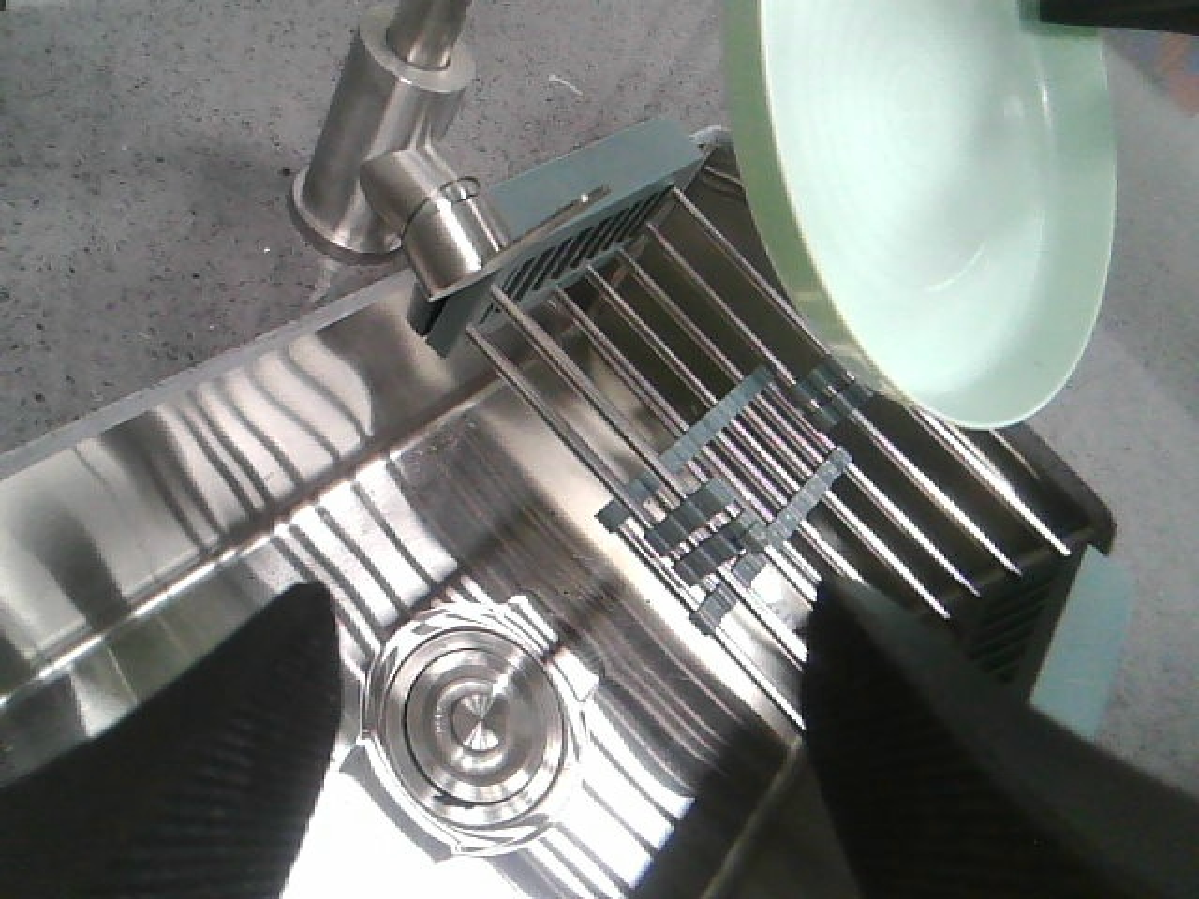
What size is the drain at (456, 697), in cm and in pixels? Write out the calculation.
Physical span ~ 13.6 cm
Edges: (410, 625), (541, 830)
Span in pixels = sqrt((541 - 410)**2 + (830 - 625)**2) = 243 px
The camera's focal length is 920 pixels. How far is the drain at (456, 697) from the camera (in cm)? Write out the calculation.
Distance = focal length * physical span / span in pixels = 920 * 13.6 / 243 = 51.5 cm
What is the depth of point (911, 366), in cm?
28.8
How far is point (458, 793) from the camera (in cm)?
51.3
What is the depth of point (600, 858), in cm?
52.3
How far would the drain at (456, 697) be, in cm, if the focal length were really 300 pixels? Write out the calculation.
Distance = focal length * physical span / span in pixels = 300 * 13.6 / 243 = 16.8 cm
